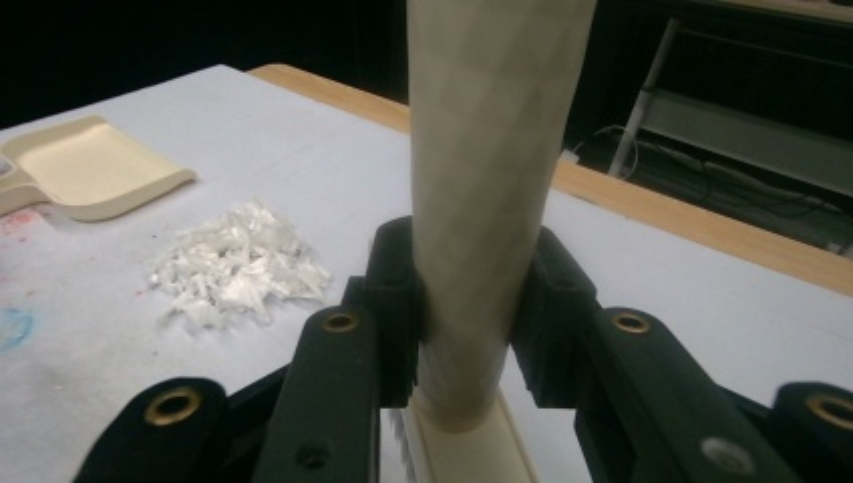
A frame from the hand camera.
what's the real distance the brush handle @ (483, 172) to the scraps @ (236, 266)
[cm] 29.8 cm
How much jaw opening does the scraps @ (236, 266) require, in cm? 9.7 cm
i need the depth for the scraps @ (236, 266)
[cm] 32.2 cm
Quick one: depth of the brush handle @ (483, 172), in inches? 2.6 in
